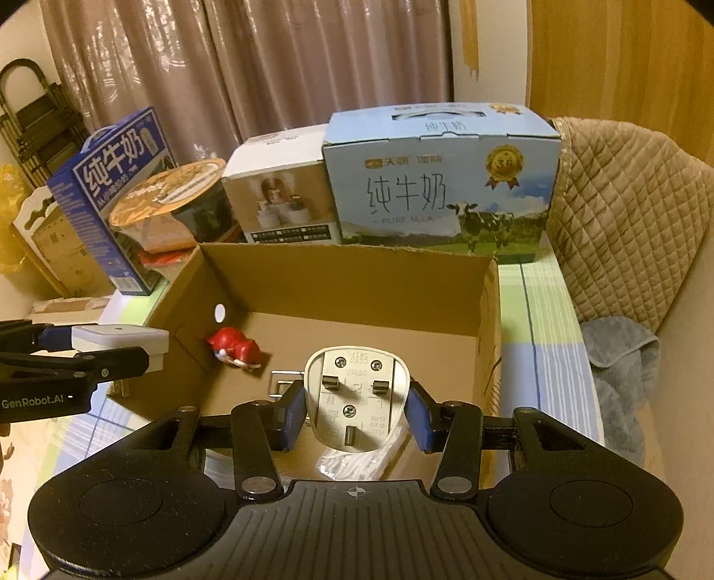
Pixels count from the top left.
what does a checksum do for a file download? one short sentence It lets you check that the file arrived without being corrupted or changed.
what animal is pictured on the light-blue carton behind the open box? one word Cow
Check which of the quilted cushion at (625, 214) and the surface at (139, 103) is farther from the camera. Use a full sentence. Of the quilted cushion at (625, 214) and the surface at (139, 103), the one with the larger depth is the surface at (139, 103).
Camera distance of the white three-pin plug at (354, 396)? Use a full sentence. The z-distance from the camera to the white three-pin plug at (354, 396) is 13.4 cm.
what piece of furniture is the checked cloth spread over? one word Table
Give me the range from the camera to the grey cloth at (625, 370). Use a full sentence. The grey cloth at (625, 370) is at a depth of 51.3 cm.
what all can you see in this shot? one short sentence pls A gripper holding a white three-pin plug over an open cardboard box with a small red object inside, plus milk cartons, a curtain and a quilted chair back.
